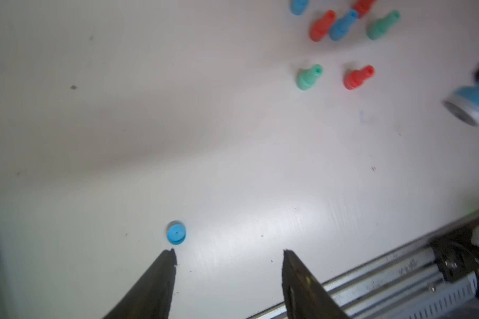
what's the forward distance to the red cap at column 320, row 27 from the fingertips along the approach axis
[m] 0.275 m
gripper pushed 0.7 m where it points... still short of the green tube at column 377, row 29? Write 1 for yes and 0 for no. 0
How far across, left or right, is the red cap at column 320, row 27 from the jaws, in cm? 14.6 cm right
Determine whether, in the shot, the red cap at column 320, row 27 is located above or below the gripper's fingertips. above
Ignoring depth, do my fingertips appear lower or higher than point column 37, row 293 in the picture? higher
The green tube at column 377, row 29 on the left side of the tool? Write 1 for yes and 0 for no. 0
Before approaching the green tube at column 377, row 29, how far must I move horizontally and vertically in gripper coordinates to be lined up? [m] 0.255 m right, 0.134 m up
